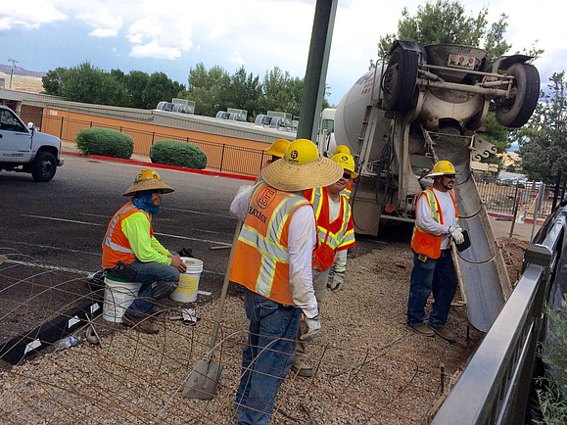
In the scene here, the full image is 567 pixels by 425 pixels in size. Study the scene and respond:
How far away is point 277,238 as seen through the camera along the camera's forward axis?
388 cm

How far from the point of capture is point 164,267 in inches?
226

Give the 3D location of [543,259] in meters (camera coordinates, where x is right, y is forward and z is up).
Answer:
(1.50, 3.56, -0.27)

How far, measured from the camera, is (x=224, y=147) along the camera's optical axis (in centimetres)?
3392

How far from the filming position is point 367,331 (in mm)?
6923

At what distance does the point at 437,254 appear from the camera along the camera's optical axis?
6727 mm

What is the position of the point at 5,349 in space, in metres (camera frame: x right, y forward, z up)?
(-2.15, 4.66, -1.06)

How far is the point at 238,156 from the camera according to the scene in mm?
34844

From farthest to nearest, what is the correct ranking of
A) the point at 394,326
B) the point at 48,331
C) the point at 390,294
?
the point at 390,294
the point at 394,326
the point at 48,331

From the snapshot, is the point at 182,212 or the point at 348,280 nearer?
the point at 348,280

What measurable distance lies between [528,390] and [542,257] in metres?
0.75

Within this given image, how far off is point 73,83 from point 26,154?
52.5 meters

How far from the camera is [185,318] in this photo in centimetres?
595

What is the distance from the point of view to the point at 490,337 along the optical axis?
2.15 metres

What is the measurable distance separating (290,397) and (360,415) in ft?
1.84

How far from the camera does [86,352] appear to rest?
5.04m

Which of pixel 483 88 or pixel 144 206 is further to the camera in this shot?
pixel 483 88

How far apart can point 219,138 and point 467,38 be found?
1531 cm

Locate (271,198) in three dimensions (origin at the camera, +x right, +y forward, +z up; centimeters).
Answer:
(-8, 396, 9)

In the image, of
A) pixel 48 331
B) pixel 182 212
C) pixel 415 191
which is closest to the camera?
pixel 48 331

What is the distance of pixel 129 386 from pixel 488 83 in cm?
825

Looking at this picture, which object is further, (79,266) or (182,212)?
(182,212)

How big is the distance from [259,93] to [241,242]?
227ft
